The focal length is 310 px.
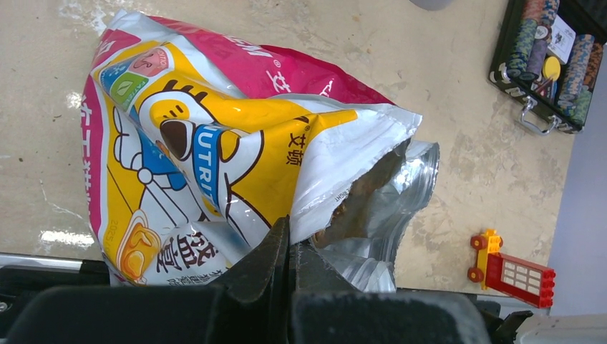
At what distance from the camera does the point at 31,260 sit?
0.318 m

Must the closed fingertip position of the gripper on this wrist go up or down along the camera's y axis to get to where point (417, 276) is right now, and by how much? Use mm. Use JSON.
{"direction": "down", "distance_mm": 159}

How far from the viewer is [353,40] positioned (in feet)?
1.505

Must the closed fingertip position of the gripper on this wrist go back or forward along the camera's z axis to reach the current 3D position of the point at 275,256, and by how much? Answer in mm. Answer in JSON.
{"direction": "back", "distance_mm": 52}

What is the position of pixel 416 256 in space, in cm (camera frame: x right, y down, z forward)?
(19.3, 14.6, 54.5)

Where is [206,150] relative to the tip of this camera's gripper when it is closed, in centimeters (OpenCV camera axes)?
(-4.4, -3.7, 1.0)

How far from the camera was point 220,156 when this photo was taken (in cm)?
15.5

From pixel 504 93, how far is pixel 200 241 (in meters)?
0.658

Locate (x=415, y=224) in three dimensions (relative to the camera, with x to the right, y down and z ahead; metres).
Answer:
(0.187, 0.087, 0.536)

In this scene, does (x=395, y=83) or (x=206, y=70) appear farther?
(x=395, y=83)

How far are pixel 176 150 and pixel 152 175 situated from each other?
0.210 ft

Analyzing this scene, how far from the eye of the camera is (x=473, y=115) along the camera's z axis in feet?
1.897

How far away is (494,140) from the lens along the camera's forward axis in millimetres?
610

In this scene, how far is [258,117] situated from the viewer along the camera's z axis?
16.5cm

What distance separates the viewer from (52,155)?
319 mm

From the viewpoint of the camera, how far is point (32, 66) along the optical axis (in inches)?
12.09

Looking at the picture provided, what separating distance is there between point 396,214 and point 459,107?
446 mm

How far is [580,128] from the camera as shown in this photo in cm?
66.6

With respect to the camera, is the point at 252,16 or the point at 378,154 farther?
the point at 252,16

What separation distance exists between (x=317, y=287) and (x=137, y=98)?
16.8 centimetres

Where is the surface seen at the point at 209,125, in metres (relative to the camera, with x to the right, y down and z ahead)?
(-0.052, -0.026, 0.162)

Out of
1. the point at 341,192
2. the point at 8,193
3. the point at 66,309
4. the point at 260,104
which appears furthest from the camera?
the point at 8,193

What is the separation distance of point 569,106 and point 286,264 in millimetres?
808

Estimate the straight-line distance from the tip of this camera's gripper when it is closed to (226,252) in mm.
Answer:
51

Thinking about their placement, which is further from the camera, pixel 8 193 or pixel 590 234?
pixel 590 234

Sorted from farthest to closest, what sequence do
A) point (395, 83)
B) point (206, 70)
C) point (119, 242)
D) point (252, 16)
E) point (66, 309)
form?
1. point (395, 83)
2. point (252, 16)
3. point (119, 242)
4. point (206, 70)
5. point (66, 309)

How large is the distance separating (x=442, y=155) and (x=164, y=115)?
498 mm
